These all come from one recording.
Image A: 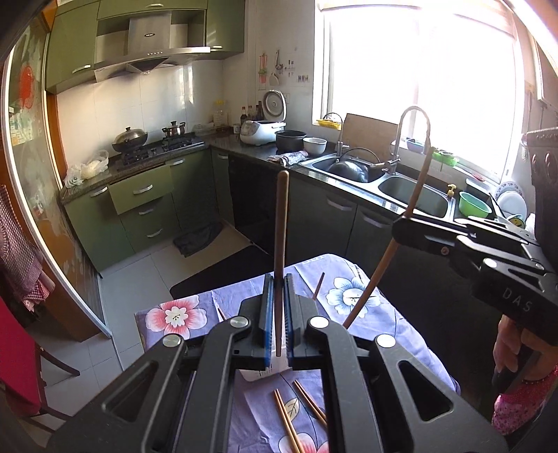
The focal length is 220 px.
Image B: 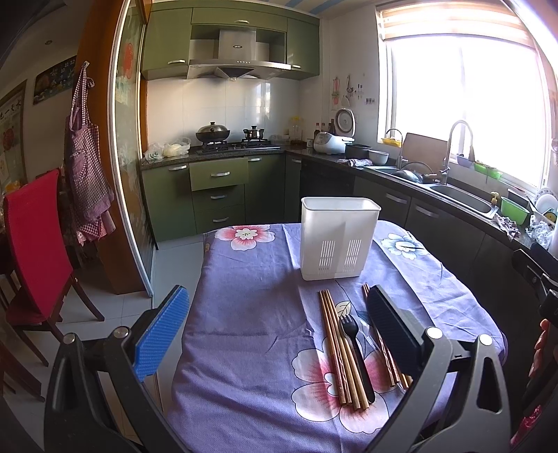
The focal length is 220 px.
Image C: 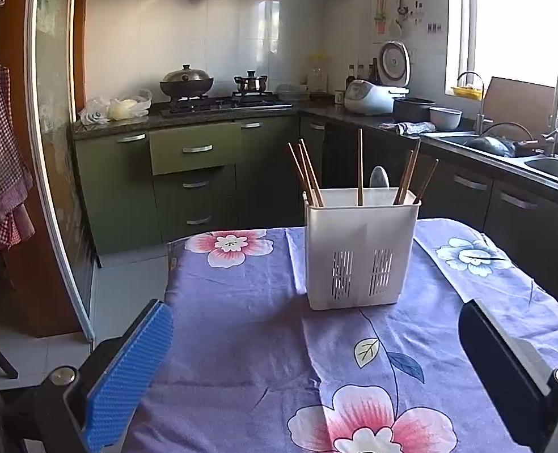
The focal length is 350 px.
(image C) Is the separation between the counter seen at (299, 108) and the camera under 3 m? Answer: yes
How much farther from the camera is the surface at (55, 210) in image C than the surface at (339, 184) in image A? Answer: 0.28 m
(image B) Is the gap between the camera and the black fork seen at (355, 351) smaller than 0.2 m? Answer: no
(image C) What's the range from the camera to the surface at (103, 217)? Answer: 1.76 m
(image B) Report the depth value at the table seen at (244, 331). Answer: 0.31 m
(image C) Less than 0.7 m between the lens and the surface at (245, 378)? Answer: yes
